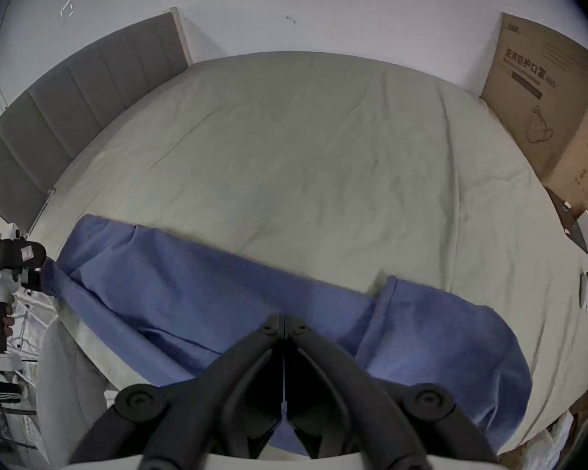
> Which lies at a shorter distance from the camera: the spot at (218, 314) or the spot at (365, 159)?
The spot at (218, 314).
> Which is more close to camera, the spot at (447, 208) or the spot at (419, 278)?
The spot at (419, 278), by the look of it.
> What distance is there between the spot at (419, 278) and the spot at (347, 300)?
8.7 cm
> depth from camera for the spot at (221, 239)
Estimated at 22.8 cm.
